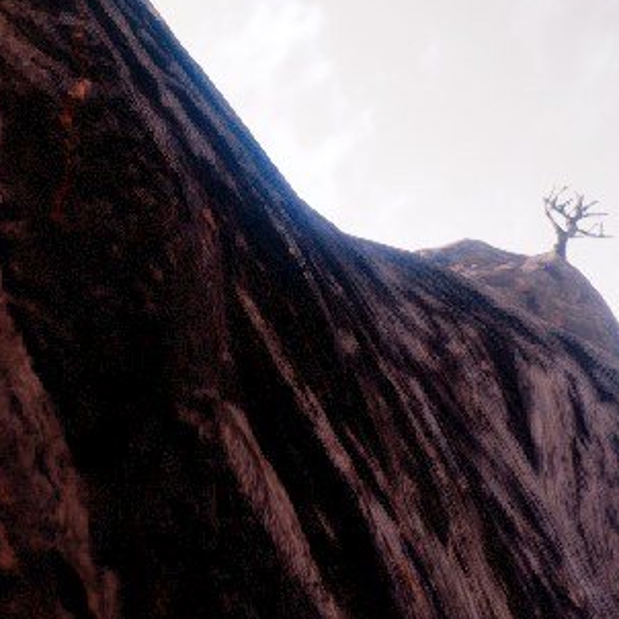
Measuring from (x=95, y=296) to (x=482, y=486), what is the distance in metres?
3.58

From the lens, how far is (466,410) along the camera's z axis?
18.1ft

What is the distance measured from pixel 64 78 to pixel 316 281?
136 cm

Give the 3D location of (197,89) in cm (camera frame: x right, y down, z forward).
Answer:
(-41, -82, 229)

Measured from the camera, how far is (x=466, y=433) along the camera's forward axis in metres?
4.86

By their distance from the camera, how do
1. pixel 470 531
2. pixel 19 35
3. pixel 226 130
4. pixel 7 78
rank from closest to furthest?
pixel 7 78 → pixel 19 35 → pixel 226 130 → pixel 470 531

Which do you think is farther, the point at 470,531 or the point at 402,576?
the point at 470,531

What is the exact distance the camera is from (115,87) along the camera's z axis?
4.27 ft

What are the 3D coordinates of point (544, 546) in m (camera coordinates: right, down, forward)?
(1.46, 1.47, 5.17)

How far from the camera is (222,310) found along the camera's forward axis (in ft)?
4.26

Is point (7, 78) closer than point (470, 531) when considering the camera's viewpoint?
Yes

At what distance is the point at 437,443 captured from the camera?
3.28m

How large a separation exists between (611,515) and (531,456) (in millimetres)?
3471

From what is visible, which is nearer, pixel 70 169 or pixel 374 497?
pixel 70 169

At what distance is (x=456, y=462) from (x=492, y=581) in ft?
2.34

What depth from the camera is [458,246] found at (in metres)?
30.0

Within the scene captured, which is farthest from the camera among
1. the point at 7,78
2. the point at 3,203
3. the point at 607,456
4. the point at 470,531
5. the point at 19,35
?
the point at 607,456

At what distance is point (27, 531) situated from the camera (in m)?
0.70

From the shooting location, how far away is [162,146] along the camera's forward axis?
136 centimetres

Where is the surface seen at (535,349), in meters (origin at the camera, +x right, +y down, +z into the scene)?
(3.17, 0.42, 10.78)

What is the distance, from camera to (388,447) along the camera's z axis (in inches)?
83.2

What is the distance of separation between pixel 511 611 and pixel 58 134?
8.86 feet

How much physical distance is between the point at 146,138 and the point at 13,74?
14.2 inches
